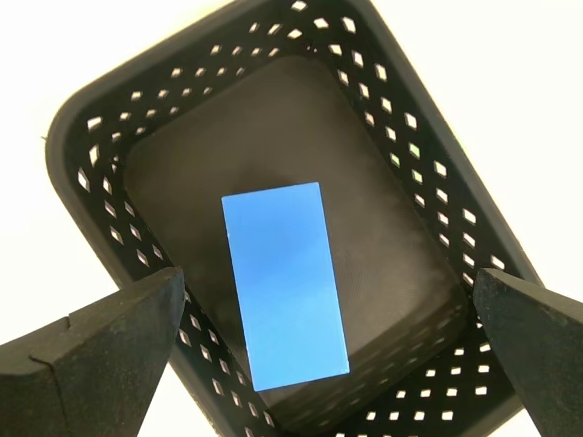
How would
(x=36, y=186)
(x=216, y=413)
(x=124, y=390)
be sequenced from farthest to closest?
(x=36, y=186)
(x=216, y=413)
(x=124, y=390)

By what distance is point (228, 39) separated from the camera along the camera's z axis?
16.0 centimetres

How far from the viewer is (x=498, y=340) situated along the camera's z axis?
0.308 ft

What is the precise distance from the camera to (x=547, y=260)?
8.82 inches

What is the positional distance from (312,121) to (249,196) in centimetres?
7.0

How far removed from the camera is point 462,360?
0.633ft

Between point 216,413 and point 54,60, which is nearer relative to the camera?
point 216,413

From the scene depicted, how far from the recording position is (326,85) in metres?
0.207

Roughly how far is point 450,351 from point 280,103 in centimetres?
15.8

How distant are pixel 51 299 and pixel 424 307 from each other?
0.191 meters

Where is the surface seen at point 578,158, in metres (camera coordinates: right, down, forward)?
(0.168, -0.035, 0.227)

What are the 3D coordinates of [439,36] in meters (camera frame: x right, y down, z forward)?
(0.083, -0.102, 0.219)

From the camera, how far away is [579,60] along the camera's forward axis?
0.228 metres

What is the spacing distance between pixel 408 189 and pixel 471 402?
0.338 feet

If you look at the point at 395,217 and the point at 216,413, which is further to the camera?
the point at 395,217

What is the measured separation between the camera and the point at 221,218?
200 millimetres

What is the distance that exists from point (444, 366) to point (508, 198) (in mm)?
101

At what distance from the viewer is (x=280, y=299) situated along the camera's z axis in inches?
6.20

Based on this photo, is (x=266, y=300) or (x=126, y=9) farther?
(x=126, y=9)

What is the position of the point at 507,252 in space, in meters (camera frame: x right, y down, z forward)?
(0.088, 0.014, 0.159)

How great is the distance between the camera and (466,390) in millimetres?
174

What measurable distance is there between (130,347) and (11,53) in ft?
0.611

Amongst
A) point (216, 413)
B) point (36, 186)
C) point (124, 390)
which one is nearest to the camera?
point (124, 390)
